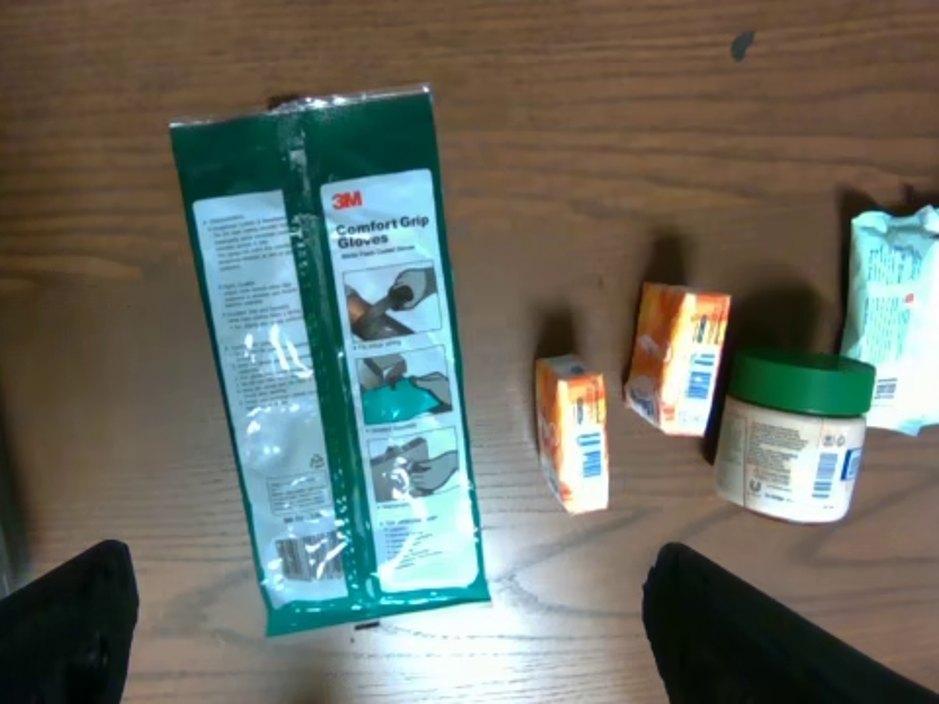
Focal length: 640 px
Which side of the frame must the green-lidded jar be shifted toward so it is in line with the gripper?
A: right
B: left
B

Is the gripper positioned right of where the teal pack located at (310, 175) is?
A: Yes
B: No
A

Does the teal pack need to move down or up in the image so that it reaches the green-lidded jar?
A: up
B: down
B

